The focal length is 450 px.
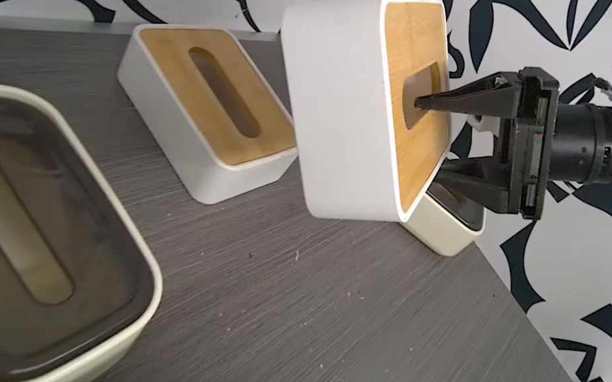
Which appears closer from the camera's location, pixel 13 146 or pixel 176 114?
pixel 13 146

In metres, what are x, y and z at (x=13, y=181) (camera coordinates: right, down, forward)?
(-0.184, -0.008, 0.341)

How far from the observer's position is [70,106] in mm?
477

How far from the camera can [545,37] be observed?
2.088ft

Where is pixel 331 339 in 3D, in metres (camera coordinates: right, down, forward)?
(0.033, 0.143, 0.479)

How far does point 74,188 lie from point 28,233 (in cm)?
4.1

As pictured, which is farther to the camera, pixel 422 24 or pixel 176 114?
pixel 176 114

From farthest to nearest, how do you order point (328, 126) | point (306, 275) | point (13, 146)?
point (306, 275)
point (13, 146)
point (328, 126)

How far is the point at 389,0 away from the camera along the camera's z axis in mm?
227

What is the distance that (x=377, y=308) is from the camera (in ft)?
1.75

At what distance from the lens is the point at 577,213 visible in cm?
65.9

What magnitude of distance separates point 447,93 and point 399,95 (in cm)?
7.1

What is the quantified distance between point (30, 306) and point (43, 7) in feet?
1.16

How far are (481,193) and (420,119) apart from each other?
7.5 cm

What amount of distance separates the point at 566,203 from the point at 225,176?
1.788ft

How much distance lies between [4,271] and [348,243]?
0.35 metres

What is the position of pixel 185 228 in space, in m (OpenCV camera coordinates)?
(-0.108, 0.032, 0.467)

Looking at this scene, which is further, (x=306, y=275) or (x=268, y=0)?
(x=268, y=0)

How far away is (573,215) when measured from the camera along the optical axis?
663mm

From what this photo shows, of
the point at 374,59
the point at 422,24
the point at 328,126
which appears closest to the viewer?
the point at 374,59

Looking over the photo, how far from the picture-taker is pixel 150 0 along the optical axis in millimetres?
599

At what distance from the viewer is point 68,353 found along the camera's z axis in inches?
11.73

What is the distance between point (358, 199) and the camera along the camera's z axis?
252 mm
